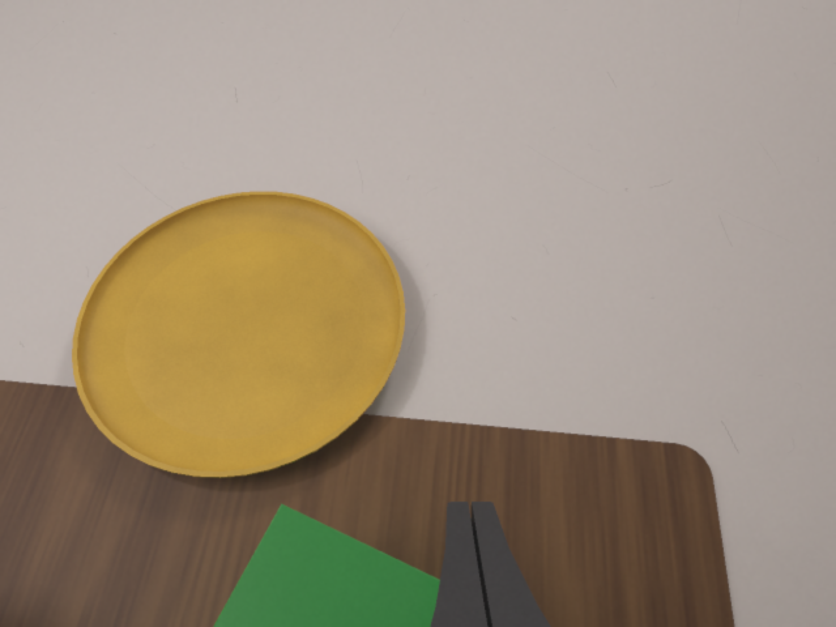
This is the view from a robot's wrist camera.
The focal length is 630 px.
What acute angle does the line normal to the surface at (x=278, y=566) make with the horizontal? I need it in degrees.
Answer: about 90°
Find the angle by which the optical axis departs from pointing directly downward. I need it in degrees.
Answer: about 31°
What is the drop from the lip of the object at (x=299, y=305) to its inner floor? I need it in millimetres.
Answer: about 9 mm
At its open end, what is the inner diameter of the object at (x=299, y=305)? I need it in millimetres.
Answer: about 133 mm
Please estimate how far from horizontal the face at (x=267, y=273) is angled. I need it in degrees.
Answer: about 0°
